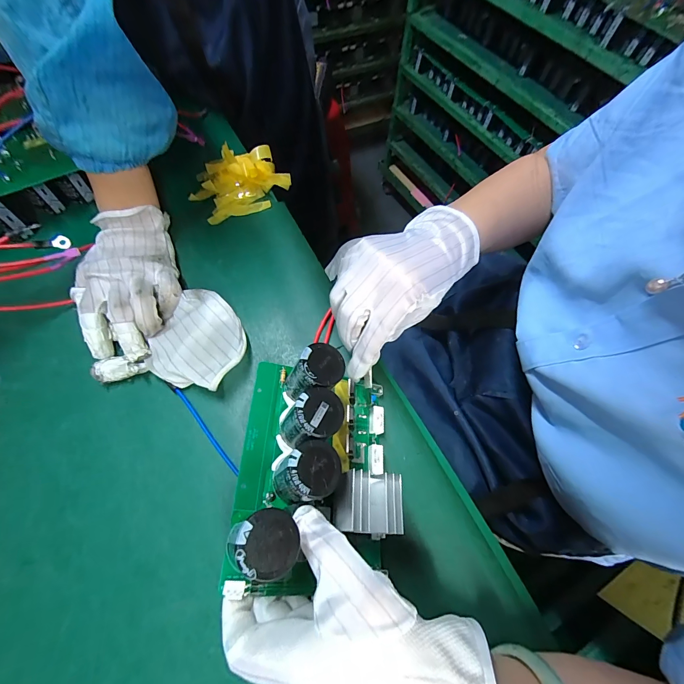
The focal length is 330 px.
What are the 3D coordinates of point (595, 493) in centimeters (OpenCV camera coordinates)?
(17.4, 10.4, 22.8)

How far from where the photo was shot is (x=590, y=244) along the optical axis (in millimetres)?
266

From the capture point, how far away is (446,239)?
0.890 feet

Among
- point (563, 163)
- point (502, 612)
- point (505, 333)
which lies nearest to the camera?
point (502, 612)

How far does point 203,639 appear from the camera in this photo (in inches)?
9.28

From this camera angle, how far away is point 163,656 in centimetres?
23.1

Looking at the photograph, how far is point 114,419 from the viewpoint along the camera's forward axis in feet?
0.990

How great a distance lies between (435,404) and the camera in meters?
0.394

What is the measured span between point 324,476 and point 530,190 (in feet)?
1.096

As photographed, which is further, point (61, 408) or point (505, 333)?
point (505, 333)

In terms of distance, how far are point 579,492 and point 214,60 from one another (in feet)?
1.987

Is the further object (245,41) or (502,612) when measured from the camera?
(245,41)

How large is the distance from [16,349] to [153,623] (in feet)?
0.934

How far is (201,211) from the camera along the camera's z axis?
415 millimetres

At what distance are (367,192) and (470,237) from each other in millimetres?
1230

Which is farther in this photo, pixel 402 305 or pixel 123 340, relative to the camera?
pixel 123 340

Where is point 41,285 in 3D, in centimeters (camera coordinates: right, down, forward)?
(-32.3, -6.1, 35.7)

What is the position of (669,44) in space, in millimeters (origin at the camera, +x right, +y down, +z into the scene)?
(562, -510, 569)

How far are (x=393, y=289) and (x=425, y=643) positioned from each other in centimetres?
20.6

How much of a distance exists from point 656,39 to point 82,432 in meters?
1.034

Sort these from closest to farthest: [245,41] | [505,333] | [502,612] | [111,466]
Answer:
1. [502,612]
2. [111,466]
3. [505,333]
4. [245,41]

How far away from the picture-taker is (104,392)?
0.311 m

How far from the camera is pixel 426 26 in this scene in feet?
2.997
